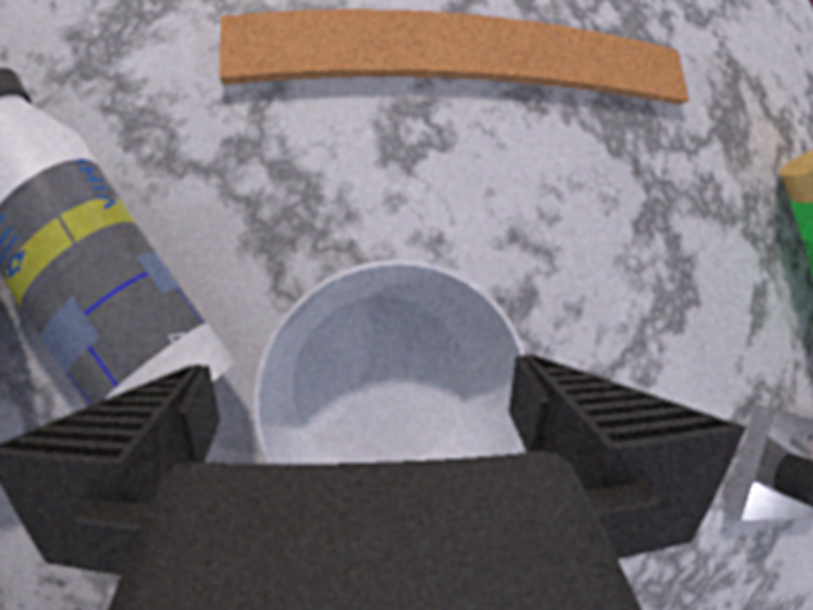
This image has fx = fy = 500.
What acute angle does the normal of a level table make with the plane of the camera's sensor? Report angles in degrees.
about 78 degrees
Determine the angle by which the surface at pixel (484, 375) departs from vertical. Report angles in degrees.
about 23 degrees
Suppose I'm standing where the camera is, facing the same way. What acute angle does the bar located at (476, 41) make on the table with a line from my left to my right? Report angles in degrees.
about 4 degrees
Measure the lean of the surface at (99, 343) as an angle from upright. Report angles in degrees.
about 89 degrees
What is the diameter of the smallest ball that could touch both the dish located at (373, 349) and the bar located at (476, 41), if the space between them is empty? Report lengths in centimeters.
about 8cm
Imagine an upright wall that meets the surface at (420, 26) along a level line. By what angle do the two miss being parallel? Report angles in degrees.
about 90 degrees
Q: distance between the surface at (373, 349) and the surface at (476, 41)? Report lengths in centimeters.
about 12cm
